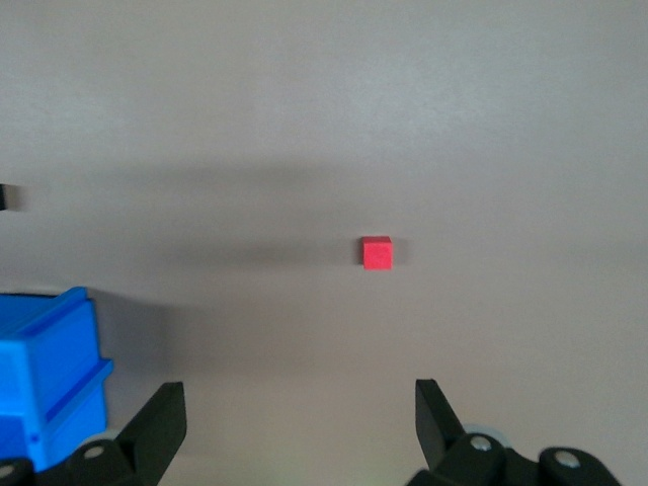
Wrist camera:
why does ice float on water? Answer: ice is less dense than liquid water because water expands when it freezes.
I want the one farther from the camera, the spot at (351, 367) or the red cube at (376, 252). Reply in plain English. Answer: I think the spot at (351, 367).
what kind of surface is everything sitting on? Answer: it's a plain, smooth grey surface with a slight sheen.
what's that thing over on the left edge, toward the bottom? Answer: a blue plastic bin
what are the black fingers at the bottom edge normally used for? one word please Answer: gripping
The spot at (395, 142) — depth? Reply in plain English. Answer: That's 48.2 cm.
